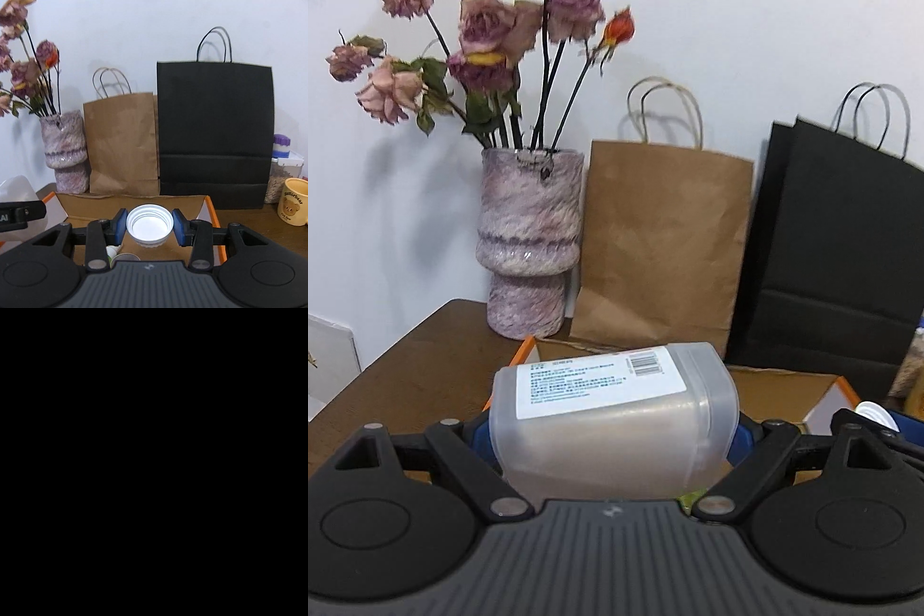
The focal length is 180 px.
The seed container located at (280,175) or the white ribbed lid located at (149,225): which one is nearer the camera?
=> the white ribbed lid
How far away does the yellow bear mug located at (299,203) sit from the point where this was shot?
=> approx. 259 mm
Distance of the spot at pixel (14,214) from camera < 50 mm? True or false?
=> false
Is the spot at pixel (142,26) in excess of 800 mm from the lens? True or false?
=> false
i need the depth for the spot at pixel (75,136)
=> approx. 441 mm
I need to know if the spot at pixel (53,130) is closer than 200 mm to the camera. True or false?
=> false
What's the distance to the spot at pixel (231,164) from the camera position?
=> approx. 349 mm
